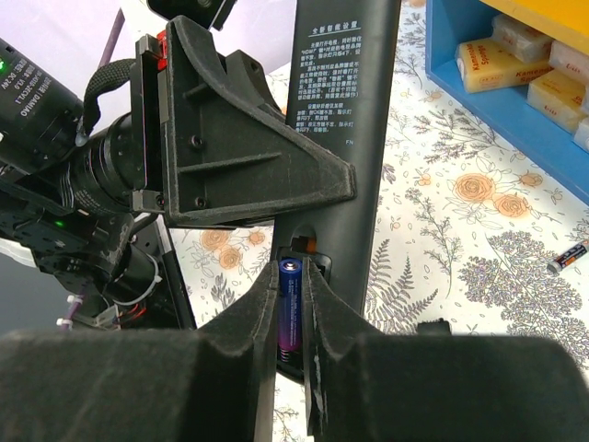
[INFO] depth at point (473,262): 34.4 cm
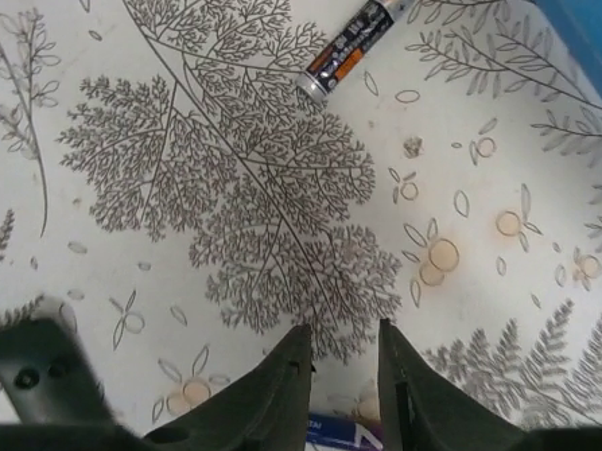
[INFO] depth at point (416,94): 16.7 cm
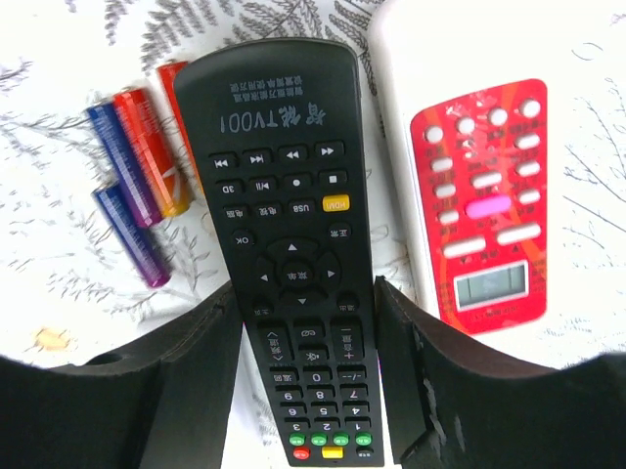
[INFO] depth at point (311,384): 15.0 cm
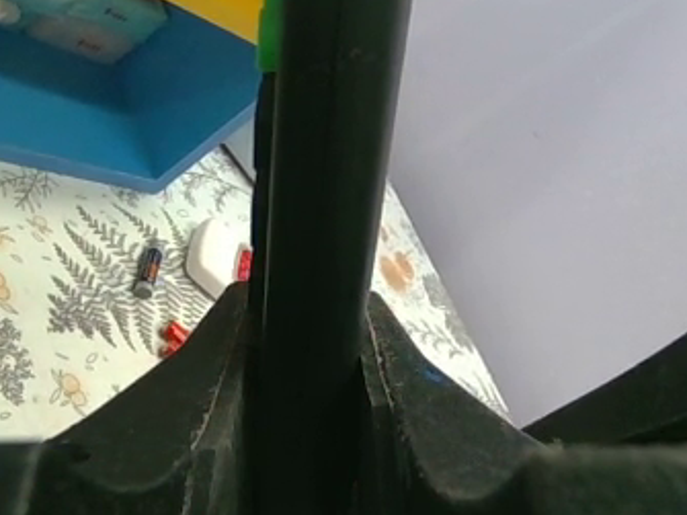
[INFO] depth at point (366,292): 9.8 cm
